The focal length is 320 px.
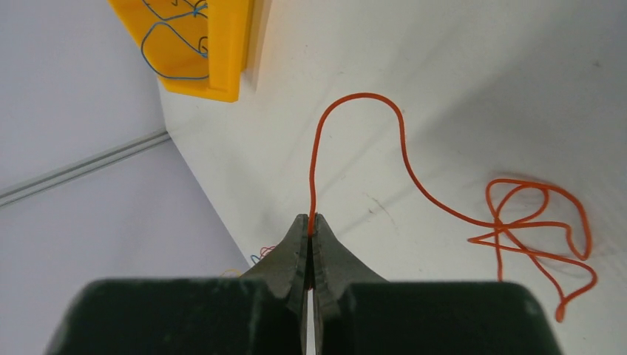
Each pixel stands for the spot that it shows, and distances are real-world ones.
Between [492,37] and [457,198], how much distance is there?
0.300ft

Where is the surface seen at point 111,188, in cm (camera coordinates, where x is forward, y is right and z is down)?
(80.0, -51.2, 2.0)

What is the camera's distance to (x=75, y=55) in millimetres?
544

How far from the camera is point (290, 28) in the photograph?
244 mm

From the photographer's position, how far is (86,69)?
22.81 inches

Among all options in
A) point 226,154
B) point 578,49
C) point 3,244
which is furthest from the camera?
point 3,244

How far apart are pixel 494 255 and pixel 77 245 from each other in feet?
2.833

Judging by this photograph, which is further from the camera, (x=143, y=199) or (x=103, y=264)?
(x=143, y=199)

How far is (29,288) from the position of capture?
684 millimetres

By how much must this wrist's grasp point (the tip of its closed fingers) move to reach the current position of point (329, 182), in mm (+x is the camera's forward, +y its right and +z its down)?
(153, 16, -16)

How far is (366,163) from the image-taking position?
24.6 centimetres

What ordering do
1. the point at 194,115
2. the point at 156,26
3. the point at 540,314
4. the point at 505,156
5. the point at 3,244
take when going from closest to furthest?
the point at 540,314
the point at 505,156
the point at 156,26
the point at 194,115
the point at 3,244

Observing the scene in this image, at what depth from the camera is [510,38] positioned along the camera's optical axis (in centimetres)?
13.2

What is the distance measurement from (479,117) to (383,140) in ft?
0.233

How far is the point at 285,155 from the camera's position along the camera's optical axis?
1.150 ft

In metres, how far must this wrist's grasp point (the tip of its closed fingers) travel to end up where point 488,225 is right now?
0.107

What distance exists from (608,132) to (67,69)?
72.4 cm

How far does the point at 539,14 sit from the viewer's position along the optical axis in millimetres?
121

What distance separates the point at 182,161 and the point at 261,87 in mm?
632

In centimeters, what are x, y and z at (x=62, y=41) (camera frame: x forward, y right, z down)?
(51.3, -40.8, -22.6)

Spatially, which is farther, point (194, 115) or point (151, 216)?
point (151, 216)

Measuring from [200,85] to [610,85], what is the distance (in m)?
0.293

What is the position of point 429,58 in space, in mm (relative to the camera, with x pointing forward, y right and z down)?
(165, 60, -63)

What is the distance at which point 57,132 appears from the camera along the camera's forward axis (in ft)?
2.194

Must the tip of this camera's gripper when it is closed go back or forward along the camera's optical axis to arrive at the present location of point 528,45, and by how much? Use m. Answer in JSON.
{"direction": "back", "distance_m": 0.021}

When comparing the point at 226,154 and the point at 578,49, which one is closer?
the point at 578,49

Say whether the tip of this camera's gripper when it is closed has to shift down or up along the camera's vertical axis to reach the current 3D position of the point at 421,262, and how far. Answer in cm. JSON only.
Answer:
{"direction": "down", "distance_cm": 4.6}
